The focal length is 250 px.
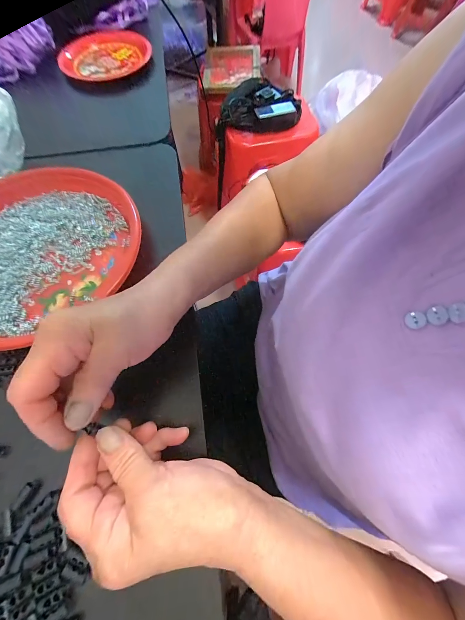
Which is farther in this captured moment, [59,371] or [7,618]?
[7,618]

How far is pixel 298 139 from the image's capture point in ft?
2.82

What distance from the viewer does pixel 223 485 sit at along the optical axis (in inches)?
6.30

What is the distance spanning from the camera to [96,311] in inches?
6.29

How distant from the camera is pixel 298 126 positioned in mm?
819

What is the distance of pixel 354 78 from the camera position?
1137mm

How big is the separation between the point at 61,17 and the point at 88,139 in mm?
193

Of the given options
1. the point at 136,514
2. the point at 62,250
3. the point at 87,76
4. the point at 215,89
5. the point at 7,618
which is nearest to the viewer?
the point at 136,514

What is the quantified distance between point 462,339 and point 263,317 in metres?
0.22

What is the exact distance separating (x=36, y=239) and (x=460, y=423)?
0.42 m

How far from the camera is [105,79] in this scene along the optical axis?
0.43m

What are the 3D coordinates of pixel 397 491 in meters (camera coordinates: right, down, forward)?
(0.104, 0.113, 0.154)

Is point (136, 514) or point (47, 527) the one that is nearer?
point (136, 514)

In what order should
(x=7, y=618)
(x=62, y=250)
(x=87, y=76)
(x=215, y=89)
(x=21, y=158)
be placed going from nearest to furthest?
(x=7, y=618)
(x=62, y=250)
(x=21, y=158)
(x=87, y=76)
(x=215, y=89)

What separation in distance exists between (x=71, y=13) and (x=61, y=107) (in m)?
0.15

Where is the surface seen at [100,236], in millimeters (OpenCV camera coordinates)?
(-164, -91, 303)

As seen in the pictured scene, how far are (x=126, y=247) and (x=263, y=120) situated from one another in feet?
2.52

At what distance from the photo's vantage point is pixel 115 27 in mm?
475

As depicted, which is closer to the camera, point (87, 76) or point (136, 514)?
point (136, 514)

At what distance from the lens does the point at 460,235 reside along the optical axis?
0.14 metres

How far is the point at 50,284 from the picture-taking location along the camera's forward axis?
0.922ft

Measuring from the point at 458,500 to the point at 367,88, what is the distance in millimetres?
1710

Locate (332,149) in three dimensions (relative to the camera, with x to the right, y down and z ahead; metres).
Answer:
(0.103, -0.165, 0.253)
